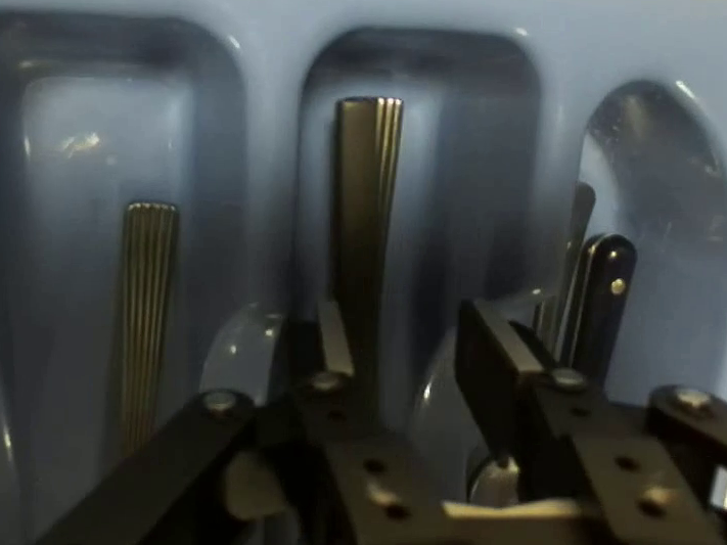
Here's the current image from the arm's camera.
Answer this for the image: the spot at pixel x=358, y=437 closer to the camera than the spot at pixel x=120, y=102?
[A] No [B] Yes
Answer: B
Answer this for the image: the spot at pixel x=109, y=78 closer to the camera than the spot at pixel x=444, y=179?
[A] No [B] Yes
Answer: B
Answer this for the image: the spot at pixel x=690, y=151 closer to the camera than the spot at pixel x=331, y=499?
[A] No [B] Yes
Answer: A
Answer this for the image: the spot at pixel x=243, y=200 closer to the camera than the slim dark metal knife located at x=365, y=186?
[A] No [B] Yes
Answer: B
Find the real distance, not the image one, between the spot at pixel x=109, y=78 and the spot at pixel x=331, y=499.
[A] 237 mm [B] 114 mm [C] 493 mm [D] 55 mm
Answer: B
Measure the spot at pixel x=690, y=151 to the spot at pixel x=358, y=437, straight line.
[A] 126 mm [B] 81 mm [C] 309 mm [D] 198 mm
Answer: A
